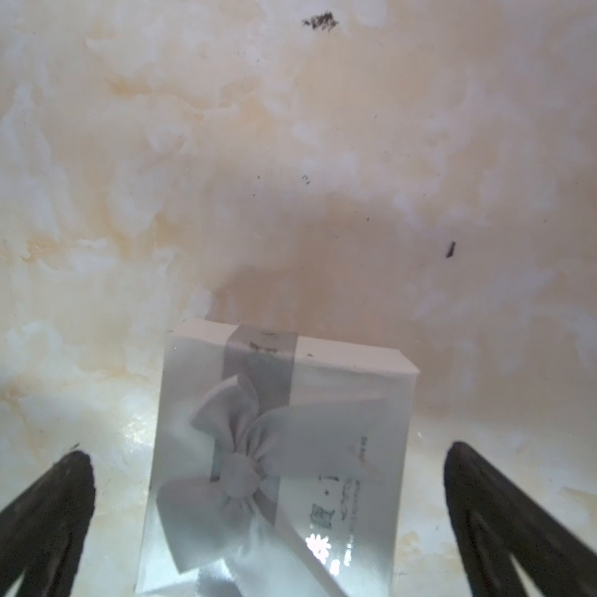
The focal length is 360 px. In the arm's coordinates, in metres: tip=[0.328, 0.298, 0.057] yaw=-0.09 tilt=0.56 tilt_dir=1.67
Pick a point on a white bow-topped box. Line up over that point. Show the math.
White bow-topped box: pixel (280, 454)
Going straight down, the gripper lands at: (272, 463)
Gap right in the image ≈ 0.003 m
Gap up in the image ≈ 0.002 m
Image right, in the arm's axes = (cos(yaw), sin(yaw)) = (cos(-0.09), sin(-0.09)) = (0.996, -0.090)
Image up, in the arm's axes = (-sin(yaw), cos(yaw)) = (0.090, 0.996)
Move = gap right · image right + gap up · image up = 0.003 · (0.996, -0.090) + 0.002 · (0.090, 0.996) = (0.003, 0.002) m
Goal = tip + move = (0.328, 0.298) + (0.003, 0.002) = (0.331, 0.300) m
Length of the move = √(0.003² + 0.002²) = 0.004 m
Lined up to begin with (within 0.02 m)? 0.004 < 0.02, so yes
